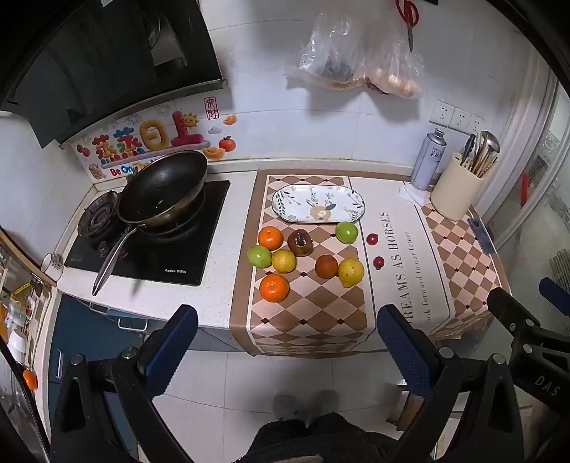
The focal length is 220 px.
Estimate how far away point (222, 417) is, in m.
0.880
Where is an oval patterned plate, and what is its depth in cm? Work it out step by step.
Position in the image: (295, 203)
Edge pixels: (271, 203), (364, 204)
Size in the image = sqrt((364 - 271)^2 + (204 - 203)^2) = 93 px
Actual size: about 28.1 cm
Distance from the camera = focal length * actual size / size in the image = 220 * 28.1 / 93 = 66.5 cm
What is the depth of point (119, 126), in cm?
57.1
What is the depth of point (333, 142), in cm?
68.7
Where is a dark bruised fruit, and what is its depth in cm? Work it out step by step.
Position in the image: (299, 242)
Edge pixels: (294, 231), (306, 255)
Size in the image = sqrt((306 - 294)^2 + (255 - 231)^2) = 27 px
Actual size: about 6.6 cm
Distance from the camera = focal length * actual size / size in the image = 220 * 6.6 / 27 = 53.8 cm
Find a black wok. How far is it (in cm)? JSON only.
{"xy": [161, 192], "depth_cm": 63.4}
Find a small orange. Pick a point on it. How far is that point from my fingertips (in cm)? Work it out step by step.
Where the fingertips would meet: pixel (285, 298), depth: about 13.1 cm
Small orange: pixel (274, 286), depth: about 46.3 cm
Ahead = object depth - fingertip depth = 46.3 - 13.1 = 33.2 cm
Right of the fingertips: about -2.6 cm
Down from the fingertips: about 6.2 cm
Straight-line distance = sqrt(ahead^2 + right^2 + down^2) = sqrt(33.2^2 + (-2.6)^2 + 6.2^2) = 33.9 cm
